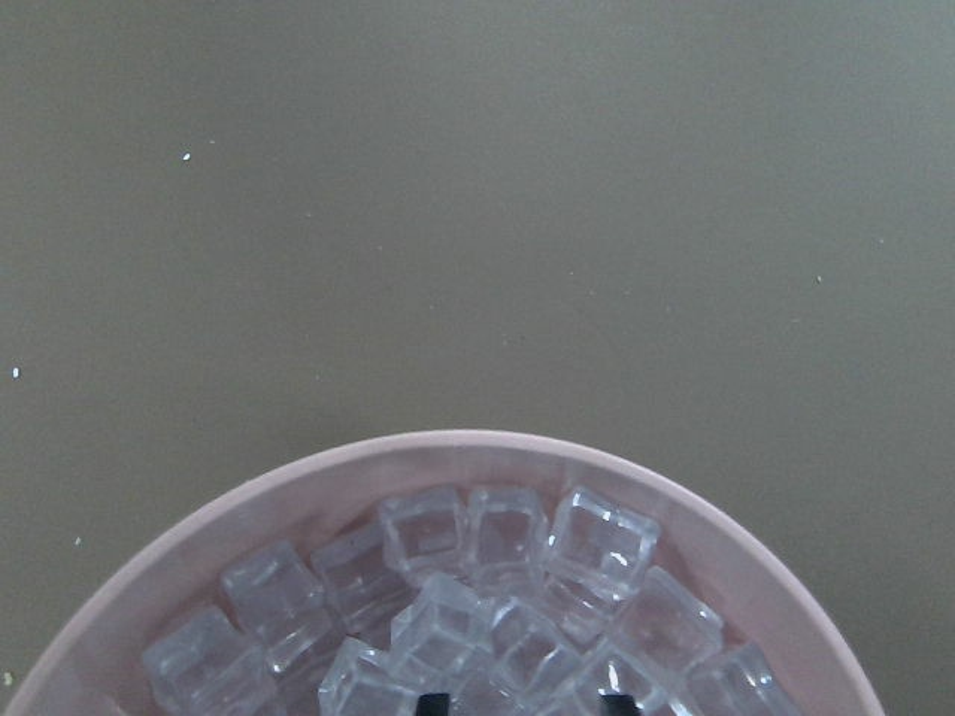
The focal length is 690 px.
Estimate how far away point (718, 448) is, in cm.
25.6
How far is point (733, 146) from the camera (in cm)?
27.5
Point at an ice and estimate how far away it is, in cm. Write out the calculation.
Pixel: (602, 543)
Edges: (554, 524), (646, 565)
Size in the image = √((646 − 554)² + (565 − 524)²) = 101 px
Physical size ≈ 2.6 cm
Distance = focal length × physical size / size in the image = 690 × 2.6 / 101 = 17.8 cm
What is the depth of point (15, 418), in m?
0.23
